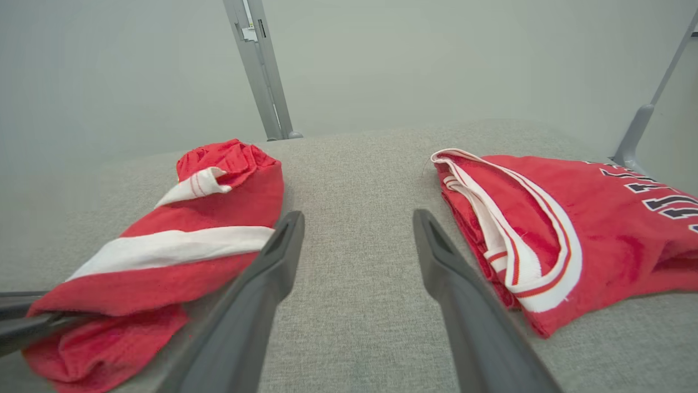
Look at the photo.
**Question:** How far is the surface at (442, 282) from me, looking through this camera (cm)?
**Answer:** 8.1

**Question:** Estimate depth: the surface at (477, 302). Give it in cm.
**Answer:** 6.9

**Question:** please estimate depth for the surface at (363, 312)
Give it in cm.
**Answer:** 18.0

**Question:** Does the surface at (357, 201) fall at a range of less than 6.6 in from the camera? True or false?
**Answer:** false

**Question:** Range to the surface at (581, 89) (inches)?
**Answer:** 23.3

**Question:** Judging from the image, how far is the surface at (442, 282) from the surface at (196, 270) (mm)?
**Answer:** 154

